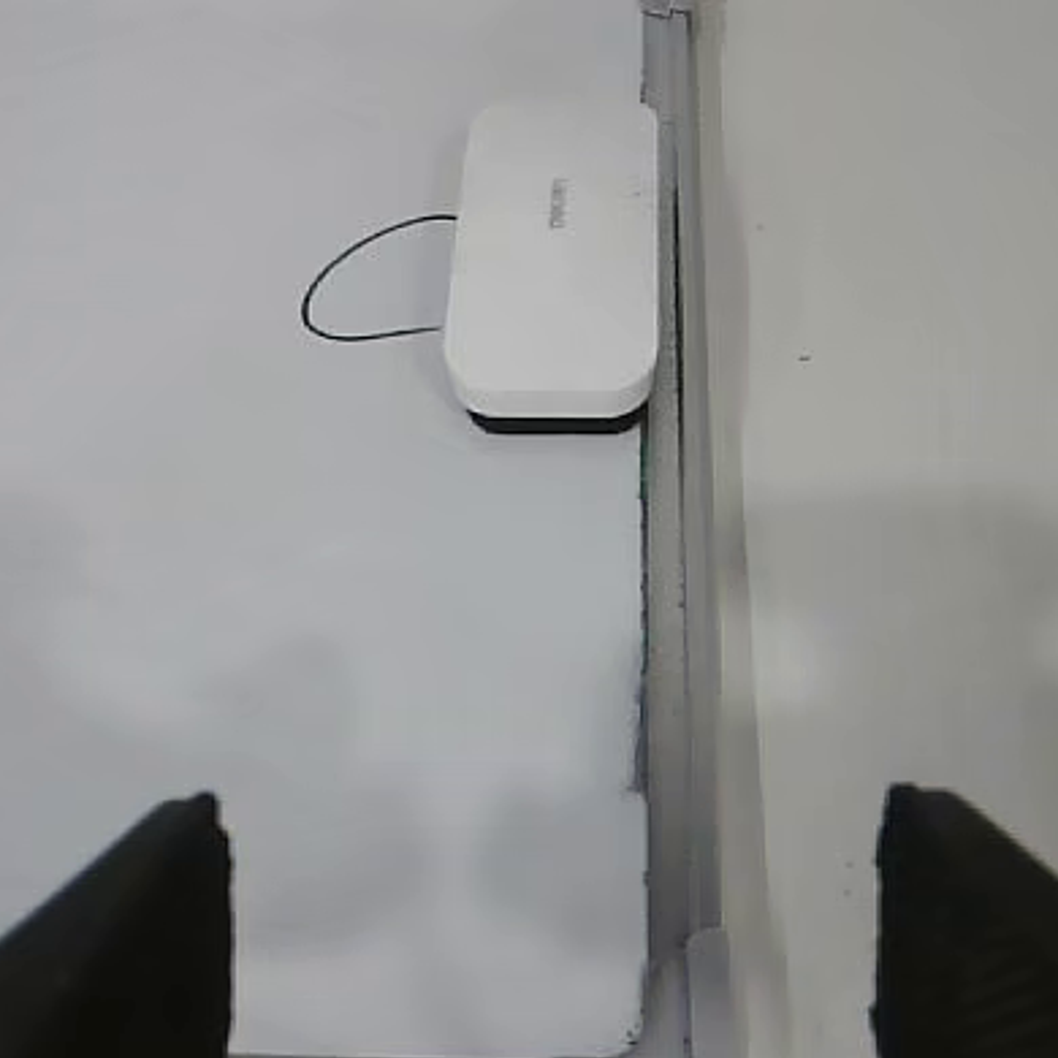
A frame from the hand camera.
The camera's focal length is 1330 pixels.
Input: How far is the eraser from me, looking through this camera?
Output: Approximately 396 mm
Input: Measured side to side, is the eraser larger than 100 mm? Yes or no?
Output: No
